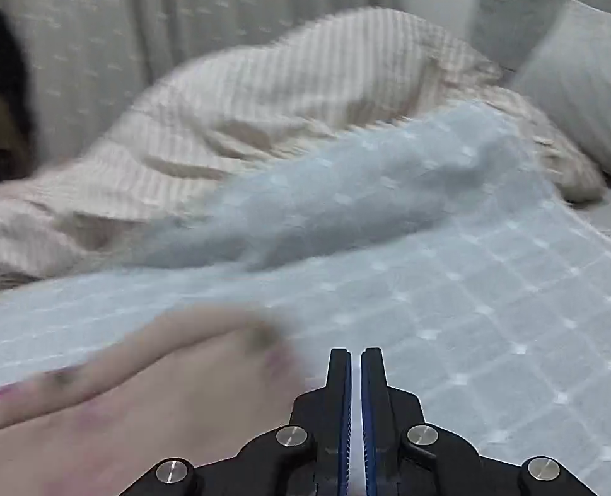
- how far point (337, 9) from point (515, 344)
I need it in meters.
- Around 2.188 meters
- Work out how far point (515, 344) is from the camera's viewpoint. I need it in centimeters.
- Around 34.0 centimeters
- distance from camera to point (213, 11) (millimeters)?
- Around 1790 millimeters
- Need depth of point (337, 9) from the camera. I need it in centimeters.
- Around 195.6 centimeters
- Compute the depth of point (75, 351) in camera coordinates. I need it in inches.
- Around 18.7 inches
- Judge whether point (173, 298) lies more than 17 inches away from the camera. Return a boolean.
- True
